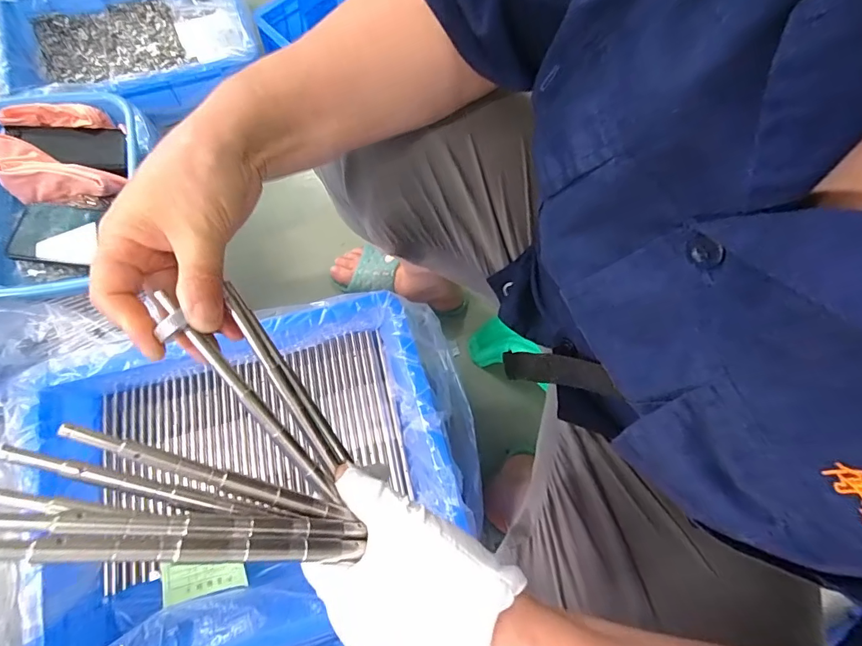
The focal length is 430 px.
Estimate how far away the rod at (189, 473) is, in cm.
19.5
